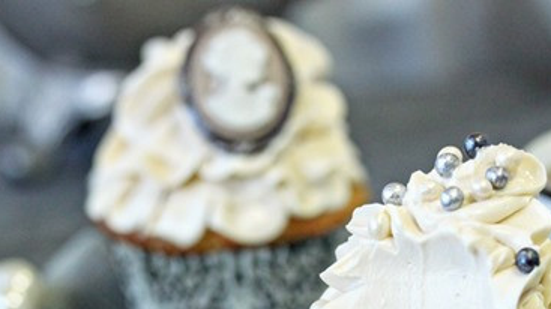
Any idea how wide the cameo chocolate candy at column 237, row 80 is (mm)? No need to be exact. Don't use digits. Twenty-nine millimetres.
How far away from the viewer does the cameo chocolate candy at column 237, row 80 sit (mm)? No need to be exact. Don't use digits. Five hundred twenty-nine millimetres.
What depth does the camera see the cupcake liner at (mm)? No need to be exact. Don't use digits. Five hundred forty-two millimetres.
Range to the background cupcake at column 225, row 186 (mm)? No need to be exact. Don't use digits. Five hundred thirty-two millimetres.
